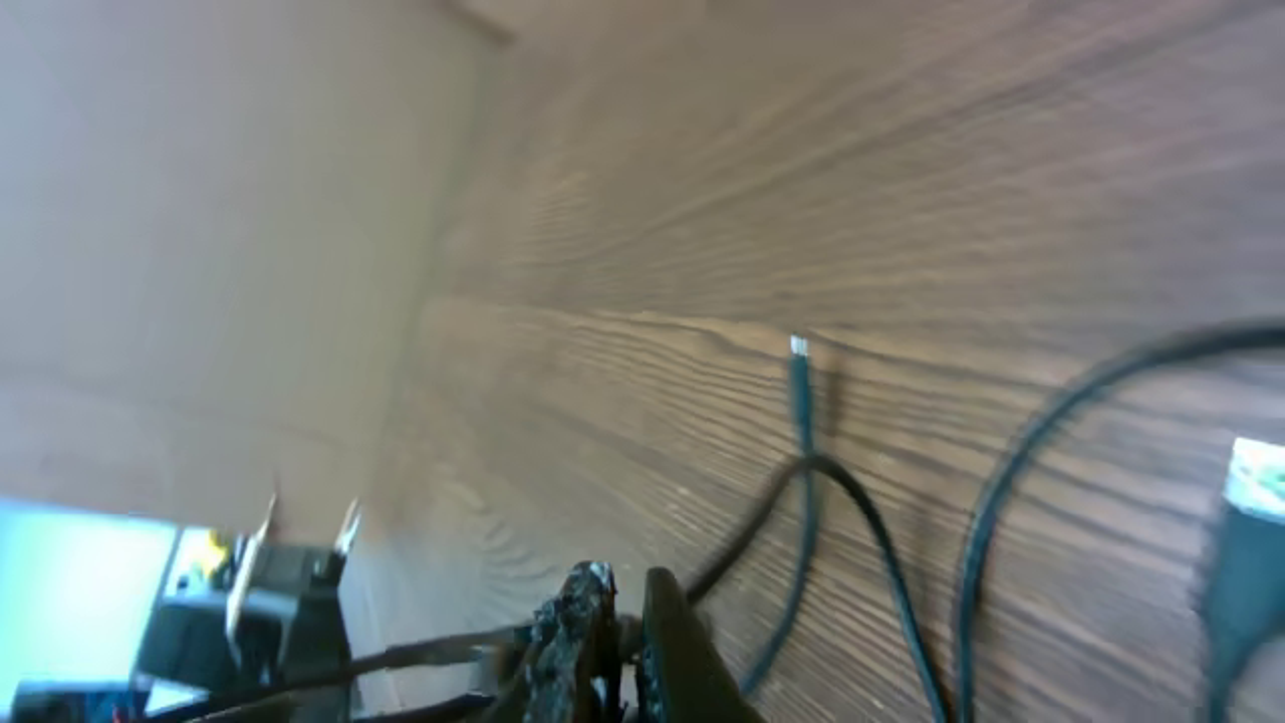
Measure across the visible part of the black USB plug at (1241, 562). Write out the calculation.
Actual span ≈ 4.9 cm
Edges: (1241, 440), (1241, 673)
Span in the image = 673 − 440 = 233 px
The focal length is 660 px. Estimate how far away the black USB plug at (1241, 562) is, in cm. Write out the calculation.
Distance from the camera = focal length × actual span / span in the image = 660 × 4.9 / 233 = 13.9 cm
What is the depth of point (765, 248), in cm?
30.5
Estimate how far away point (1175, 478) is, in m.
0.15
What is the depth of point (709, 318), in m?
0.33
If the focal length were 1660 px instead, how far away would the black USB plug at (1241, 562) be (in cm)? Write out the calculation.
Distance from the camera = focal length × actual span / span in the image = 1660 × 4.9 / 233 = 34.9 cm
